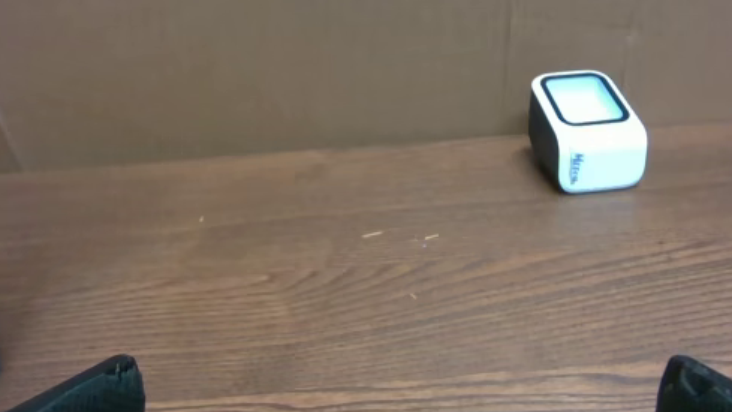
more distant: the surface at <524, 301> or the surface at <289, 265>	surface at <289, 265>
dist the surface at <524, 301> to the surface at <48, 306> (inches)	14.6
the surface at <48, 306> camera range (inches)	15.6
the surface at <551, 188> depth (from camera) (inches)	19.4
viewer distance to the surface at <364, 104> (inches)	24.4
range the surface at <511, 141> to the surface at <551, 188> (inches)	5.0
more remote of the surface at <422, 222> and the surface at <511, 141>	surface at <511, 141>
